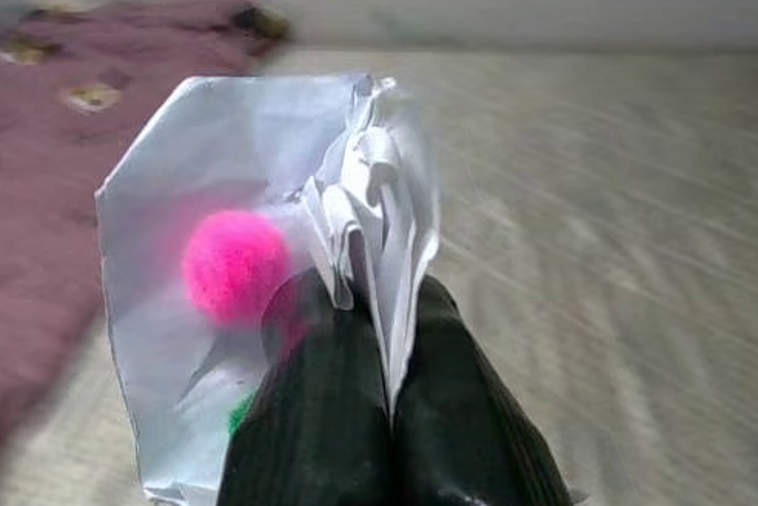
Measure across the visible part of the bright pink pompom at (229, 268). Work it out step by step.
True span ≈ 2.0 cm
Edges: (201, 310), (266, 216)
Span in pixels = sqrt((266 - 201)^2 + (310 - 216)^2) = 114 px
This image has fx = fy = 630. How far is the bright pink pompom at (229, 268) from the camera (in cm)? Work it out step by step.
Distance from the camera = focal length * true span / span in pixels = 630 * 2.0 / 114 = 11.1 cm
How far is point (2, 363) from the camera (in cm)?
58.0
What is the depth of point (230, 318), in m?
0.111
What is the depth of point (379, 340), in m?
0.071
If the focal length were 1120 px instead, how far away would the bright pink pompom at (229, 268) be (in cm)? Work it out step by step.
Distance from the camera = focal length * true span / span in pixels = 1120 * 2.0 / 114 = 19.6 cm
